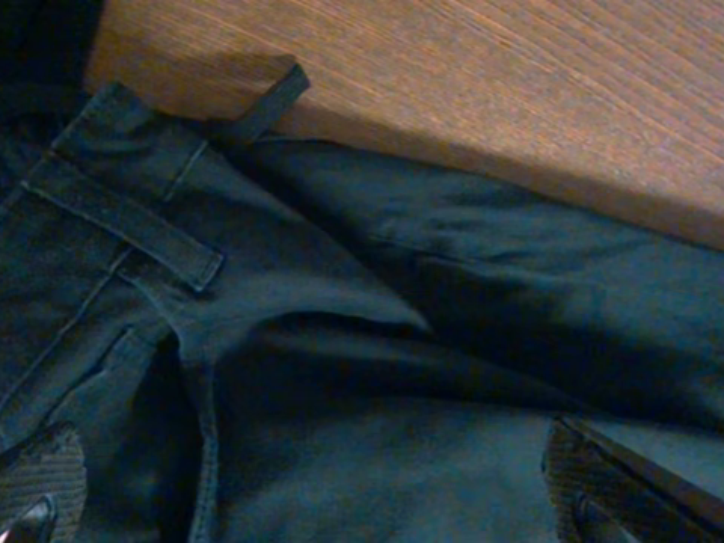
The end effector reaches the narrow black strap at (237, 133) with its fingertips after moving 4 centimetres left, 3 centimetres up and 16 centimetres forward.
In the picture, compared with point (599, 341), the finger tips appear lower.
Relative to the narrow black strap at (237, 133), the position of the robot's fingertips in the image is lower.
